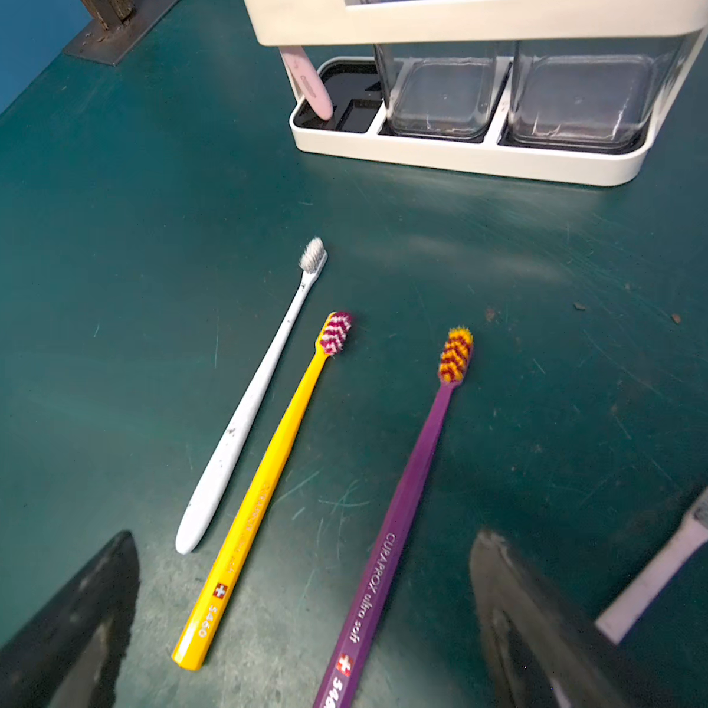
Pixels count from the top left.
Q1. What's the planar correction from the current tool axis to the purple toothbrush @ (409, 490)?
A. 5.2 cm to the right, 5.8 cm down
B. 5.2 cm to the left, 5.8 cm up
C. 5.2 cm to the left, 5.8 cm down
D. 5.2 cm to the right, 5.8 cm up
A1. A.

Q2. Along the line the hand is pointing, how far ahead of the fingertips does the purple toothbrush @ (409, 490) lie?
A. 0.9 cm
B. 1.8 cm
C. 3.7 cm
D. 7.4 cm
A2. D.

